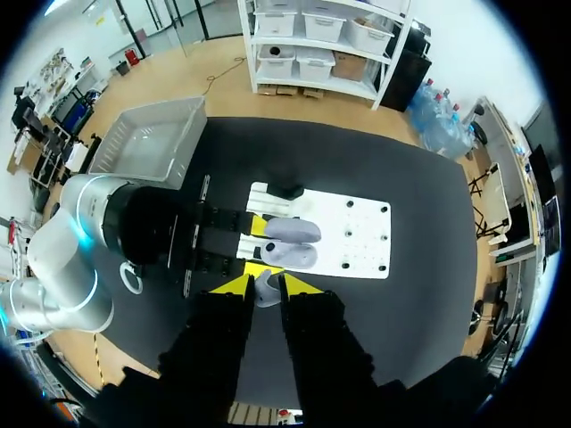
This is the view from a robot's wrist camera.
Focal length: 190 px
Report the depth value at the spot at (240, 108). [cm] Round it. 148cm
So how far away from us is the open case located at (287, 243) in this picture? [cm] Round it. 16cm
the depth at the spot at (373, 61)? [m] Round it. 1.27m
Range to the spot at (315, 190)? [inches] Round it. 15in
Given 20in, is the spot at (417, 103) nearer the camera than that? no
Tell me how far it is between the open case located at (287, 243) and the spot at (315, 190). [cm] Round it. 24cm
